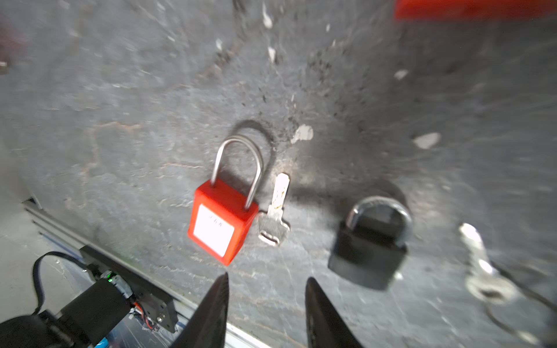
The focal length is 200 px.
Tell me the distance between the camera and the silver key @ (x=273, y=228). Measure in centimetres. 13.5
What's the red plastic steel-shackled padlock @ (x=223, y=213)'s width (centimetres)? 3.9
